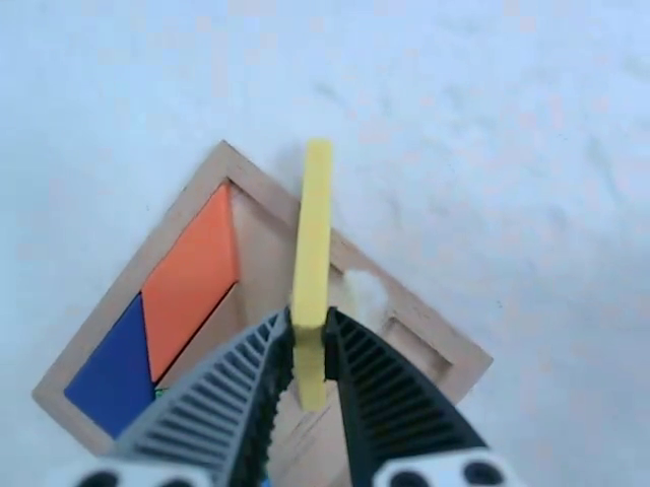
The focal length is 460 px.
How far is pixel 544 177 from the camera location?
15.8cm

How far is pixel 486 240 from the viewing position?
16.1cm

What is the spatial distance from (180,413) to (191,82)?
12.5cm

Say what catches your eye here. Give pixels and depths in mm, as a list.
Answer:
- square wooden tray (183, 198): 168 mm

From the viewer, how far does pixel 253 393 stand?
9.5 centimetres

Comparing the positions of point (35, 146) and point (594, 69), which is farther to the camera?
point (35, 146)

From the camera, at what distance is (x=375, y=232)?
6.49 inches

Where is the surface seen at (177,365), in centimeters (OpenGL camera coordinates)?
(-5.4, -4.4, -16.8)

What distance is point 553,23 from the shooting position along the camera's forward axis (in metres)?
0.157

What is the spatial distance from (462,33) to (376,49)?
0.099ft

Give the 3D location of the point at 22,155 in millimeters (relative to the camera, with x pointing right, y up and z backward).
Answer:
(-117, 35, -178)

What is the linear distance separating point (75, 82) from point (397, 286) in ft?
0.470

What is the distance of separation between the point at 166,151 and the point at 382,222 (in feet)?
0.278

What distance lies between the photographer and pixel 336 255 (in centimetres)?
16.4

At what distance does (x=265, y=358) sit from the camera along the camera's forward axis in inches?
4.14

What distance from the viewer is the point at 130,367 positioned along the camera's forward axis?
0.169 meters
